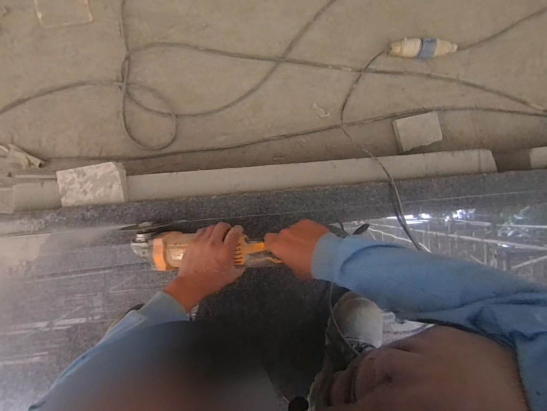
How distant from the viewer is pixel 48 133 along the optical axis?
723mm

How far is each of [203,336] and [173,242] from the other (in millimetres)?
233

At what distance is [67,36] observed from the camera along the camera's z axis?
28.63 inches

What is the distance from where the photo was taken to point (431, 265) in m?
0.292

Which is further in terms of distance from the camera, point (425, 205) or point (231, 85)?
point (231, 85)

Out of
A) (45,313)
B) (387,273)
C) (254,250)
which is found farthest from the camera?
(45,313)

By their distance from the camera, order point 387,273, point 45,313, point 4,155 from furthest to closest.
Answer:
point 4,155 → point 45,313 → point 387,273

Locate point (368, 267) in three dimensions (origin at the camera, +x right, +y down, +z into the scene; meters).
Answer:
(0.120, 0.079, 0.320)

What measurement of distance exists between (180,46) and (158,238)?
600mm

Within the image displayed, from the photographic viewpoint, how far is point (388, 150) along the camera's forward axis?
30.64 inches

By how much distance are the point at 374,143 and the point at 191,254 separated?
2.087 feet

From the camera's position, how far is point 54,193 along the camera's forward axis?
59.7 cm

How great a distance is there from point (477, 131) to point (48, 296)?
1.240 meters

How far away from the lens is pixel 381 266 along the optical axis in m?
0.313

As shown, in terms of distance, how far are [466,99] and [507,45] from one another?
22.5 cm

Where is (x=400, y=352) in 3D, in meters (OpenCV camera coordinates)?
(0.124, 0.143, 0.245)

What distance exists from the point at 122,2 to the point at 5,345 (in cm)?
92.1

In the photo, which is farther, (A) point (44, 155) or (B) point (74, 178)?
(A) point (44, 155)

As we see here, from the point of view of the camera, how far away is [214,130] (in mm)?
742

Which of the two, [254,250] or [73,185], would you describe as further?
[73,185]

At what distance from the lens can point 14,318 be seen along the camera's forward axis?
1.746 ft

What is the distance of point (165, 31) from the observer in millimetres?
748

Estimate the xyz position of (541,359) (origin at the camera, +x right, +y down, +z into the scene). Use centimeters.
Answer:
(20.4, 11.7, 19.1)
